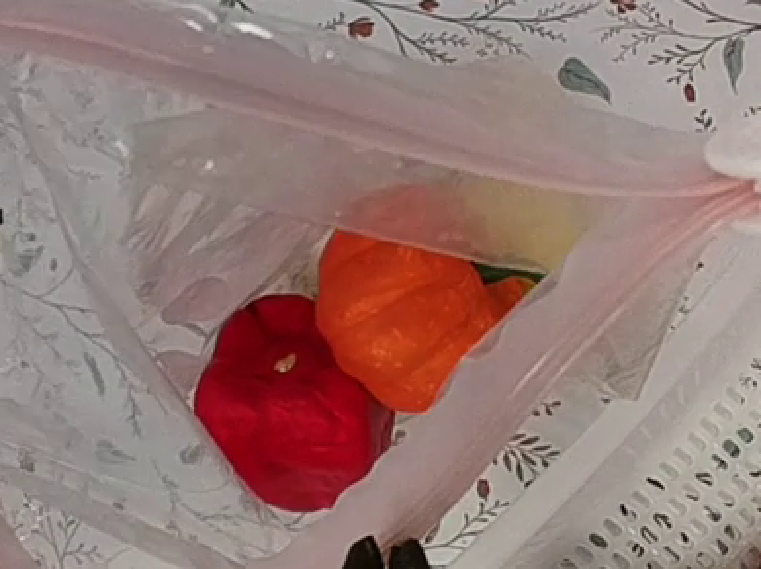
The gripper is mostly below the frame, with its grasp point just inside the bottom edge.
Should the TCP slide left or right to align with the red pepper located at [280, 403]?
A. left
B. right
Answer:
A.
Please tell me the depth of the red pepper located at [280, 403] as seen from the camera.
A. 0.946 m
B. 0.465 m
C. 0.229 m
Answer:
C.
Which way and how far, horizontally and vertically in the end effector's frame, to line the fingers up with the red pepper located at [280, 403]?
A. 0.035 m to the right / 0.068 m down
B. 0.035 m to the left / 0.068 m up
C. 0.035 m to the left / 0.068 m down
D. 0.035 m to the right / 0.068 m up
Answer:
C.
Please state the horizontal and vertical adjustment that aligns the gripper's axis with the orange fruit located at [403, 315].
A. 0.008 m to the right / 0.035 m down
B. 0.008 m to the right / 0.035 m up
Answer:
A.
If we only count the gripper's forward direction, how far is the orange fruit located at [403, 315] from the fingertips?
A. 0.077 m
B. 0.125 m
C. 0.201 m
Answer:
B.
